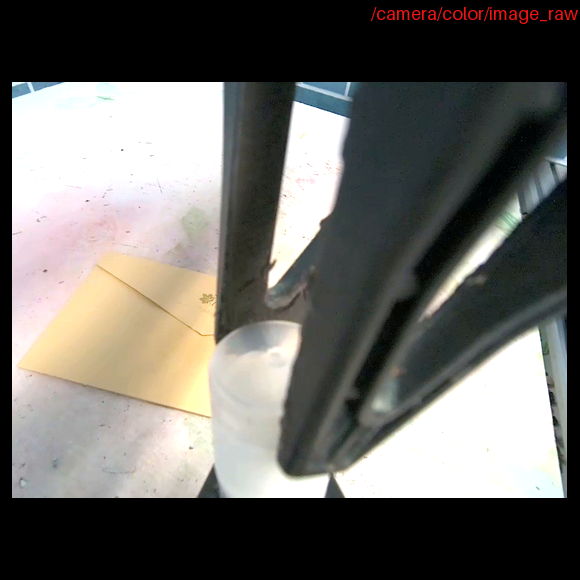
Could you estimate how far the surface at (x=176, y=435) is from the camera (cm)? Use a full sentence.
In this image, the depth of the surface at (x=176, y=435) is roughly 17.2 cm.
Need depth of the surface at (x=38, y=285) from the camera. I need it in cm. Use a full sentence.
Seen from the camera, the surface at (x=38, y=285) lies at a depth of 22.1 cm.
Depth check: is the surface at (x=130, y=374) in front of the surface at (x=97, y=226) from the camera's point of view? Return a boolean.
True
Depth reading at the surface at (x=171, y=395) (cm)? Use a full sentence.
The camera is separated from the surface at (x=171, y=395) by 18.5 cm.
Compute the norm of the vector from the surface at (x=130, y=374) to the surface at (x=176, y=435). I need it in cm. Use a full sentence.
In the real scene, the surface at (x=130, y=374) and the surface at (x=176, y=435) are separated by 5.2 cm, point to point.
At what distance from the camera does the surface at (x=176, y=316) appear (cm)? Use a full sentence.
The z-distance from the camera to the surface at (x=176, y=316) is 22.1 cm.
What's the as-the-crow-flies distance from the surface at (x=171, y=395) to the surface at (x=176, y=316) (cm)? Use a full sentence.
The segment joining the surface at (x=171, y=395) and the surface at (x=176, y=316) has a length of 6.0 cm.
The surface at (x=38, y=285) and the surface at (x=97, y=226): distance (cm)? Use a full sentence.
The estimated distance from the surface at (x=97, y=226) to the surface at (x=38, y=285) is 7.6 cm.
